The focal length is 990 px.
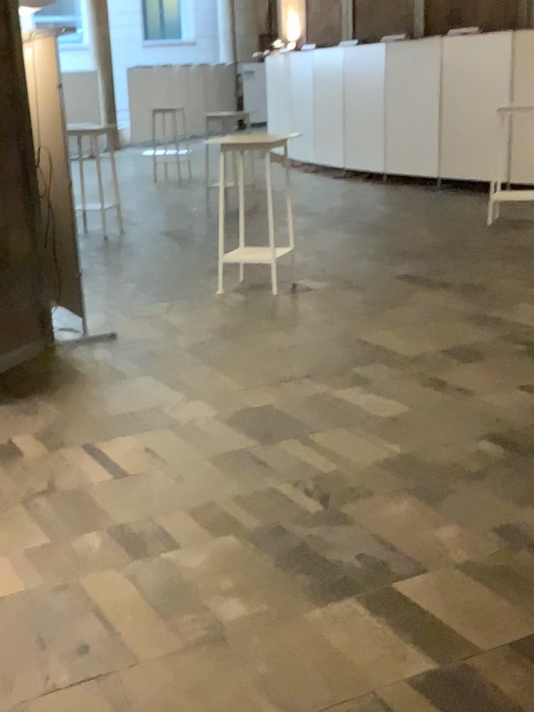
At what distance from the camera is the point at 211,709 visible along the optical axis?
8.76ft

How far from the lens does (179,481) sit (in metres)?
4.18

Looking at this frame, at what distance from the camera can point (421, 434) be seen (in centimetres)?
458

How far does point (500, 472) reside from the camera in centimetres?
415

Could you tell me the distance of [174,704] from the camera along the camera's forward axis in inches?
106

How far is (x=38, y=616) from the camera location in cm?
315

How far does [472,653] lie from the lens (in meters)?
2.90

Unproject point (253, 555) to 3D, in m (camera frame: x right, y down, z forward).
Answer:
(-0.05, 0.71, 3.52)

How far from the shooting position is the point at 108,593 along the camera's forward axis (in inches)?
129

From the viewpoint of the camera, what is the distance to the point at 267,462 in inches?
171
